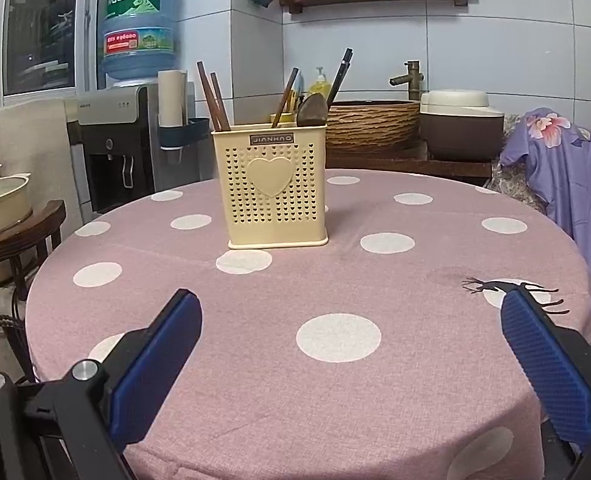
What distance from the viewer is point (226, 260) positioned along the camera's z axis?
0.462m

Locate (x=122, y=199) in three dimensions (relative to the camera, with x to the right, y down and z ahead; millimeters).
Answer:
(-580, -114, 1151)

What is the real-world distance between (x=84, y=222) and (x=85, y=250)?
2.722 feet

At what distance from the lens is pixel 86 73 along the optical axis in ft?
3.656

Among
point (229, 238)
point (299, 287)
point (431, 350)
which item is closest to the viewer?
point (431, 350)

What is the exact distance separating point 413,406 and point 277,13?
148.6 cm

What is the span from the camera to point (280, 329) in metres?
0.328

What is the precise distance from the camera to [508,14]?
1017 mm

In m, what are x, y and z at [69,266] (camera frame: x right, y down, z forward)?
(-0.318, 0.047, 0.455)

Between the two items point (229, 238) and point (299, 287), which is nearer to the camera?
point (299, 287)

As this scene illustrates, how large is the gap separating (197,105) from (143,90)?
0.272 metres

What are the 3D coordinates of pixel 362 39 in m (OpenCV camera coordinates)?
(0.242, -0.766, 1.269)

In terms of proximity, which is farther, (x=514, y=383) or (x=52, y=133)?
(x=52, y=133)

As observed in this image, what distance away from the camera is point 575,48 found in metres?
0.959

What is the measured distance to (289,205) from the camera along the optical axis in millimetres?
470

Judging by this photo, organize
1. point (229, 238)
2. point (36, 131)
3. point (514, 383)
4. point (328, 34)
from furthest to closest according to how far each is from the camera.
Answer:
point (328, 34) > point (36, 131) > point (229, 238) > point (514, 383)

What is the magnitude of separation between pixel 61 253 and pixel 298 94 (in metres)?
1.164

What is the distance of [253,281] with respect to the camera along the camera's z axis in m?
0.412

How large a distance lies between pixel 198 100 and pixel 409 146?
724mm

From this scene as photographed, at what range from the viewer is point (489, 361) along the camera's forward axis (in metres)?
0.251

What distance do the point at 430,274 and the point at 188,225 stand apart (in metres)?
0.378

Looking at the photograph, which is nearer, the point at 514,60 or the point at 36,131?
the point at 36,131

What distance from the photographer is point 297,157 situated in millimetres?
442
